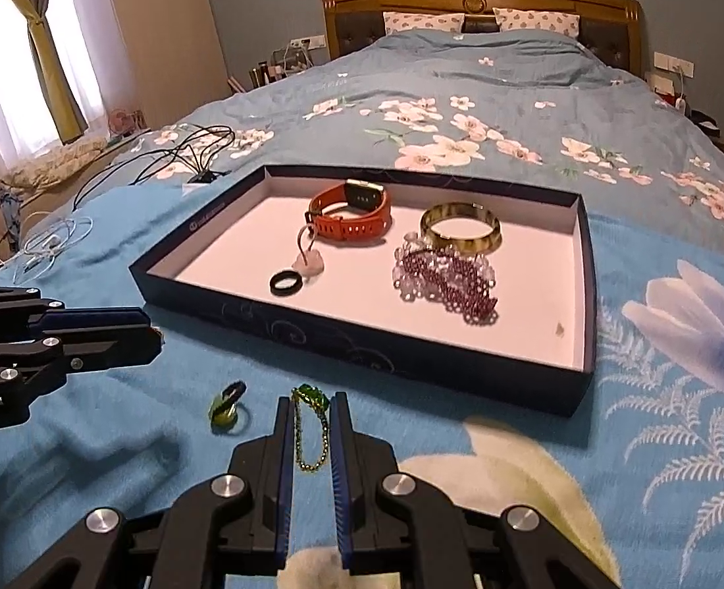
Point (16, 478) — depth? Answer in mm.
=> ~155 millimetres
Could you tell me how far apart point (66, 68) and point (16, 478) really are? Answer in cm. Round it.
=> ~285 centimetres
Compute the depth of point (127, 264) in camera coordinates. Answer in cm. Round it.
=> ~32 centimetres
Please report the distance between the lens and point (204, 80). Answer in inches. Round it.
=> ~98 inches
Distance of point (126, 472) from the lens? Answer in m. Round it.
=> ~0.17 metres
